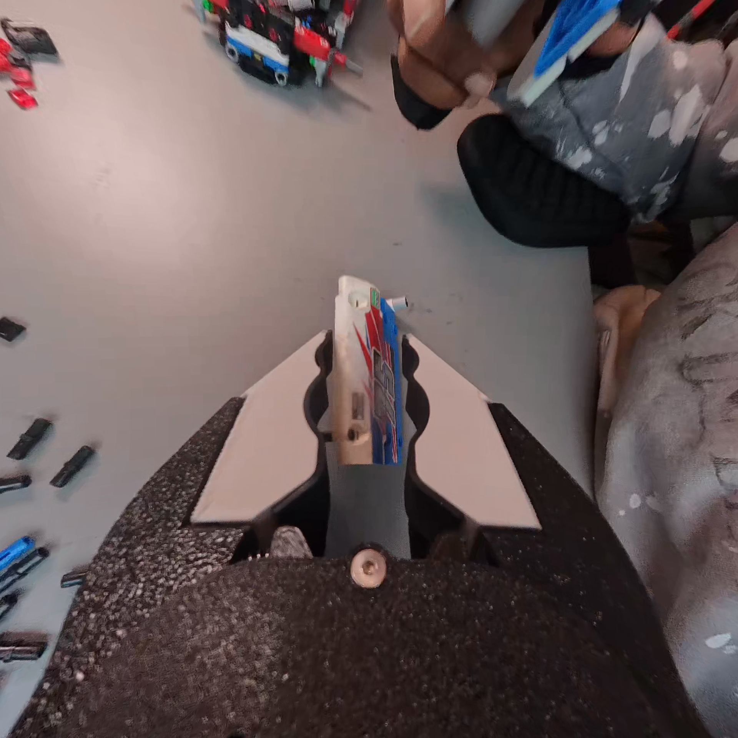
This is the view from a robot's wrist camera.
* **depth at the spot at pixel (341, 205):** 20.8 centimetres
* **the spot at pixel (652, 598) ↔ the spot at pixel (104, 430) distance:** 30.2 centimetres
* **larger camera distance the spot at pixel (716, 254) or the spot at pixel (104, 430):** the spot at pixel (716, 254)
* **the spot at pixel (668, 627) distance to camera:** 16.9 centimetres
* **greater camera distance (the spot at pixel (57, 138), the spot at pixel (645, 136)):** the spot at pixel (645, 136)
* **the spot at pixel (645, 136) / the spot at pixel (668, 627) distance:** 34.4 centimetres
